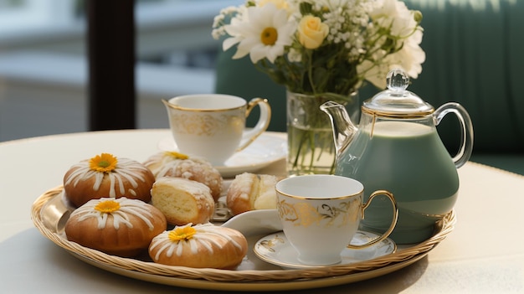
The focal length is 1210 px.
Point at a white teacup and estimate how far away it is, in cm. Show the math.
Location: (324, 215)
Endpoints: (279, 213), (396, 219)
Apparent size = √((396 - 279)² + (219 - 213)²) = 117 px
Real size ≈ 11.4 cm
Distance from the camera = focal length × real size / apparent size = 1210 × 11.4 / 117 = 117.9 cm
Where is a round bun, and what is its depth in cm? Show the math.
Location: (115, 225)
Endpoints: (65, 226), (166, 224)
Apparent size = √((166 - 65)² + (226 - 224)²) = 101 px
Real size ≈ 10.1 cm
Distance from the camera = focal length × real size / apparent size = 1210 × 10.1 / 101 = 121.0 cm
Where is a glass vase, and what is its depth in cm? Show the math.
Location: (313, 131)
Endpoints: (300, 174), (326, 94)
Apparent size = √((326 - 300)² + (174 - 94)²) = 84 px
Real size ≈ 10.5 cm
Distance from the camera = focal length × real size / apparent size = 1210 × 10.5 / 84 = 151.2 cm
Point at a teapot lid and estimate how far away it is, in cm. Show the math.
Location: (397, 100)
Endpoints: (364, 101), (434, 108)
Apparent size = √((434 - 364)² + (108 - 101)²) = 70 px
Real size ≈ 7.4 cm
Distance from the camera = focal length × real size / apparent size = 1210 × 7.4 / 70 = 127.9 cm
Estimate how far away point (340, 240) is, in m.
1.177
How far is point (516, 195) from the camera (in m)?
1.500
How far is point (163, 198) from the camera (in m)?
1.286
